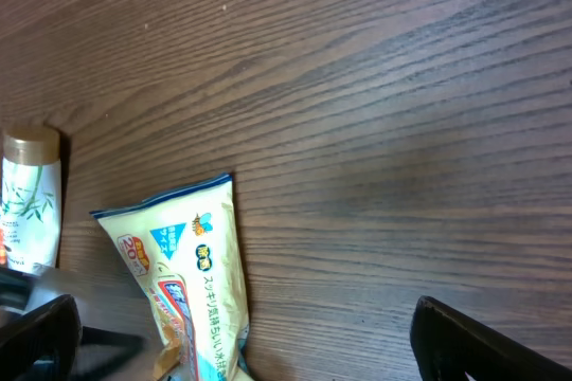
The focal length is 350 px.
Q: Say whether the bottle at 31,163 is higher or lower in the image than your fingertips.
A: The bottle at 31,163 is higher in the image.
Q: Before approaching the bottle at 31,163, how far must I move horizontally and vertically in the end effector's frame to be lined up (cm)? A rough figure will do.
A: To line the gripper up with the bottle at 31,163 in its own frame, it should move 20 cm left and 4 cm down.
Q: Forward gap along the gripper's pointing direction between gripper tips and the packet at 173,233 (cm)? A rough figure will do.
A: Close to 18 cm.
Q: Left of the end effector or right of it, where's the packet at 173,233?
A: That's left.
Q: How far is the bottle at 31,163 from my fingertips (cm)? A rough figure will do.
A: I estimate 31 cm.
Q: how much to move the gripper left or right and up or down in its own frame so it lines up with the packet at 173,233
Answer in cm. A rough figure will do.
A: The gripper should go 6 cm left and 8 cm down.
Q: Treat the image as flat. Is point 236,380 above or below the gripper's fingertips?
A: In the image, point 236,380 is below the gripper's fingertips.
